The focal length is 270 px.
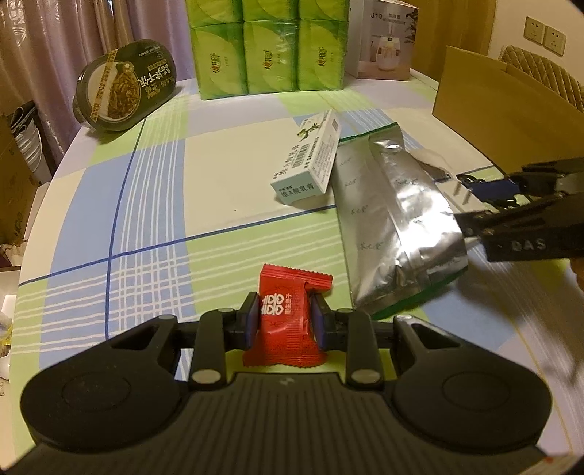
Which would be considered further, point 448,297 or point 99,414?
point 448,297

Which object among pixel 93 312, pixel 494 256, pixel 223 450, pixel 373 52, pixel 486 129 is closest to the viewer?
pixel 223 450

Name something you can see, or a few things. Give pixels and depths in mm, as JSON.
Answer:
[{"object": "table", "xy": [109, 204], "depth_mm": 238}, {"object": "red candy packet", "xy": [287, 322], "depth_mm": 138}, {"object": "white carton", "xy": [310, 158], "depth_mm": 222}, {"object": "silver foil bag", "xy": [394, 223], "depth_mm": 166}, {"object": "noodle bowl", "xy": [123, 85], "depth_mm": 313}, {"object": "humidifier box", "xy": [386, 40], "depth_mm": 414}]

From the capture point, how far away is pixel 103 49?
0.824m

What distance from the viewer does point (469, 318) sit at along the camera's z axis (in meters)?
0.160

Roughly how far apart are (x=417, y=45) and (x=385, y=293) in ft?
2.538

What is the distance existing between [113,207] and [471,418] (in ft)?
0.979

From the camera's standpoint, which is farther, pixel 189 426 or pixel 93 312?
pixel 93 312

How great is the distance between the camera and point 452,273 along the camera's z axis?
0.491ft

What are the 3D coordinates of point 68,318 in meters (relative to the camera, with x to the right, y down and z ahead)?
(-0.173, 0.067, 0.156)

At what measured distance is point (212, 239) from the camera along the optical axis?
8.30 inches

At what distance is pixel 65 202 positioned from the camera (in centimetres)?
24.2

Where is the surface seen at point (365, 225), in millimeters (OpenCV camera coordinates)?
(54, -6, 182)

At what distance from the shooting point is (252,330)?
4.57 inches

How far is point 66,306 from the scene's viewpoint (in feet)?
0.532

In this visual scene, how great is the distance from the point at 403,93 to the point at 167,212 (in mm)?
465

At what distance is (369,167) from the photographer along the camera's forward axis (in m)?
0.201

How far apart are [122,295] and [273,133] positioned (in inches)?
9.74
